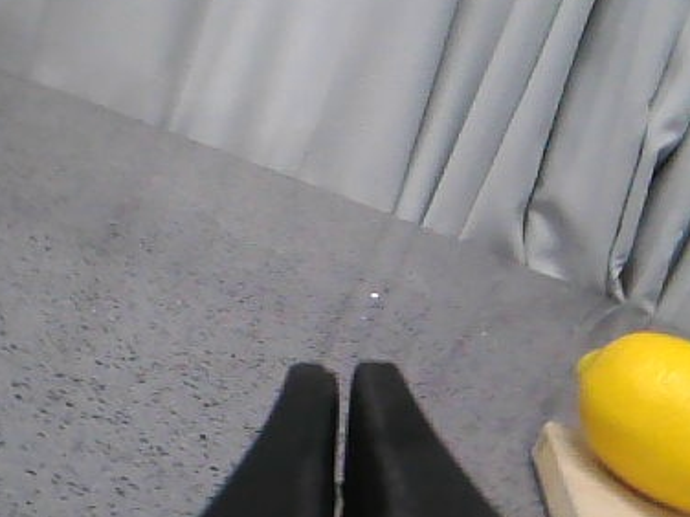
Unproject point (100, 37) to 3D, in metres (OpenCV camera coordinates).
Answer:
(-0.193, -0.174, 0.701)

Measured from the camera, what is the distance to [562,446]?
0.407 m

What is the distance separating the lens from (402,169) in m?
0.746

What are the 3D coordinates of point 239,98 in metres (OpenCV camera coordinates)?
(-0.087, -0.131, 0.732)

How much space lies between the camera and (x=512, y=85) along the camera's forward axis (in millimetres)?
704

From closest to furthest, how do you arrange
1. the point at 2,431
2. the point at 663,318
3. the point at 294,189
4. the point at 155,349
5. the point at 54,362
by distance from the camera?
the point at 2,431 → the point at 54,362 → the point at 155,349 → the point at 294,189 → the point at 663,318

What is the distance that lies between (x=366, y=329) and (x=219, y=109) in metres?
0.308

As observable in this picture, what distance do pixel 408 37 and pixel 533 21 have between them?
9.7 cm

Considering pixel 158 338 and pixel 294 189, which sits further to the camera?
pixel 294 189

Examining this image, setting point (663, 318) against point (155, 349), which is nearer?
point (155, 349)

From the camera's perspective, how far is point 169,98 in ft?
2.398

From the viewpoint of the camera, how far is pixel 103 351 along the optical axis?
370mm

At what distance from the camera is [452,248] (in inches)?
28.45

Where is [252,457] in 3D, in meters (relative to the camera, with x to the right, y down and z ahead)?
(-0.009, 0.019, 0.088)

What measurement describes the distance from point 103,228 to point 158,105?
26.2 centimetres

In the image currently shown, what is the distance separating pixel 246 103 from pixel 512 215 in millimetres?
237

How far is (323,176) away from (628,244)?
254 mm

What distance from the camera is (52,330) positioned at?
36.8 centimetres

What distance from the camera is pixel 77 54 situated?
27.74 inches

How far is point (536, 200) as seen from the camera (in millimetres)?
755

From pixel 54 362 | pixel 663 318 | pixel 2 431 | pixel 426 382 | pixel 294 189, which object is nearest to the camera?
pixel 2 431

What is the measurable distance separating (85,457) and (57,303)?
10.6 cm

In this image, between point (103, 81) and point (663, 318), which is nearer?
point (103, 81)
